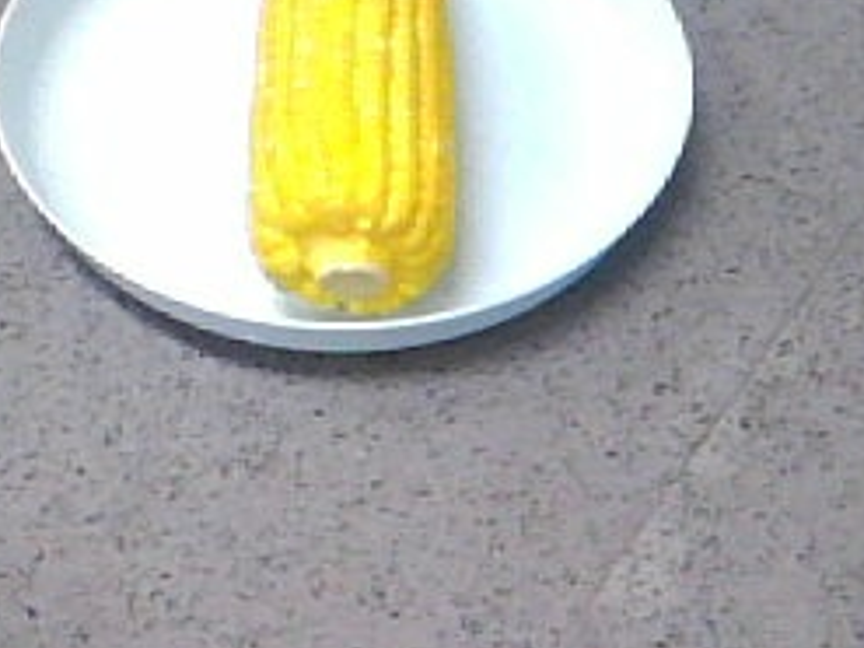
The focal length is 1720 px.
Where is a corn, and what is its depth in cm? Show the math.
Pixel: (355, 162)
Edges: (260, 43), (449, 43)
Size in the image = 449 − 260 = 189 px
Actual size ≈ 4.7 cm
Distance = focal length × actual size ÷ size in the image = 1720 × 4.7 ÷ 189 = 42.8 cm
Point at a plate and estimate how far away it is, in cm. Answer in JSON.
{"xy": [127, 29], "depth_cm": 48.3}
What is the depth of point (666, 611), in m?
0.39
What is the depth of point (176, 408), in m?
0.41
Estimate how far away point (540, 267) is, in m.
0.43
